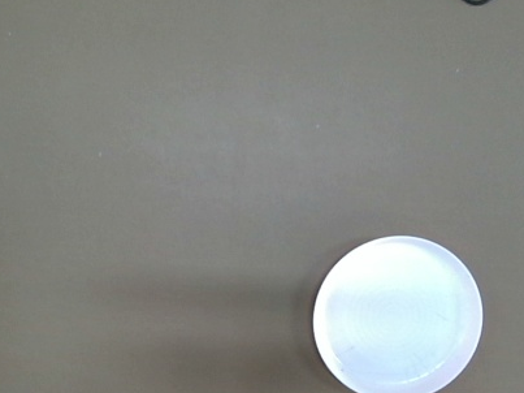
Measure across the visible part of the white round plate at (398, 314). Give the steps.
Real size ≈ 18.5 cm
Opposite edges: (314, 319), (481, 319)
Apparent size = 481 − 314 = 167 px
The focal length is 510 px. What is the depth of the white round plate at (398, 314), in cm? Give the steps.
Depth = focal length × real size / apparent size = 510 × 18.5 / 167 = 56.5 cm
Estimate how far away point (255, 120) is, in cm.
54.7
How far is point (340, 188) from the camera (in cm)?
55.3
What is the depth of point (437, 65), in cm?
53.6
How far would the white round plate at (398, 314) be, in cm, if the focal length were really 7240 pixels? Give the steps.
Depth = focal length × real size / apparent size = 7240 × 18.5 / 167 = 802.0 cm
